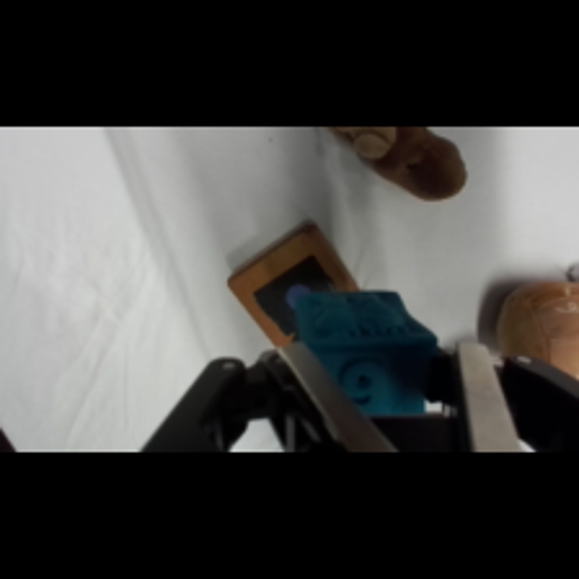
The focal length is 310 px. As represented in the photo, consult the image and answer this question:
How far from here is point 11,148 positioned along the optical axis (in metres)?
0.266

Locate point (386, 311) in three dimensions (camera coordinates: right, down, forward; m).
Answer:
(0.042, 0.008, 0.136)

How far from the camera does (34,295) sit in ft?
1.005

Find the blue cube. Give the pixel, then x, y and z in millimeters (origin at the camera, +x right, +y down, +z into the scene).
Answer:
(365, 339), at (29, 18, 121)

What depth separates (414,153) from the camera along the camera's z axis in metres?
0.218

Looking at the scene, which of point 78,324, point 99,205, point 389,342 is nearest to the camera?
point 389,342

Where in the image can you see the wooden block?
(295,285)

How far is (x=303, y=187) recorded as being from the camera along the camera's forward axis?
272 millimetres

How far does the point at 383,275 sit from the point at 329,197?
8.8cm

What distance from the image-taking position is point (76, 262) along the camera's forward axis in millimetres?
296

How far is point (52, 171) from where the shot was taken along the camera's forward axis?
27.1 cm

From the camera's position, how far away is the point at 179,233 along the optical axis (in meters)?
0.286

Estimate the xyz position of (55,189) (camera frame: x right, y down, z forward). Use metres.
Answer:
(-0.208, -0.092, 0.276)

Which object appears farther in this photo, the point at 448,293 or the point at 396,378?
the point at 448,293

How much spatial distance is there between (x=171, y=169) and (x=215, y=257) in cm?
8.3

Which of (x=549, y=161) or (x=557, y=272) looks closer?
(x=549, y=161)

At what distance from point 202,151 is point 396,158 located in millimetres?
158

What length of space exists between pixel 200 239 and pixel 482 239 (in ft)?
0.840

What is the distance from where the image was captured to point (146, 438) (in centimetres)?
35.7
